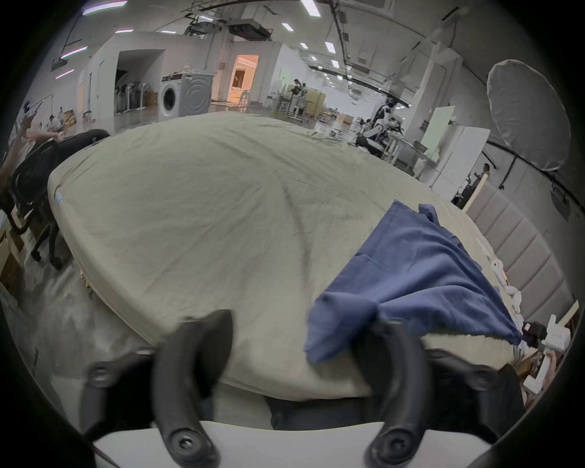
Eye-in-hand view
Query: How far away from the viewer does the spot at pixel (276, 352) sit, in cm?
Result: about 11.6 cm
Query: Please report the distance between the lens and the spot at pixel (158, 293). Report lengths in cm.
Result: about 11.8 cm
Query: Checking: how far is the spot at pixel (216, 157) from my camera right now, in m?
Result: about 0.327 m
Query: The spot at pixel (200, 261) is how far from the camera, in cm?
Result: about 15.5 cm
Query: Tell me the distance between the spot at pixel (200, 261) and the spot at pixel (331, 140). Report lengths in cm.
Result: about 88.0 cm
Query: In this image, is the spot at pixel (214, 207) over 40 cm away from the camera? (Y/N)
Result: N
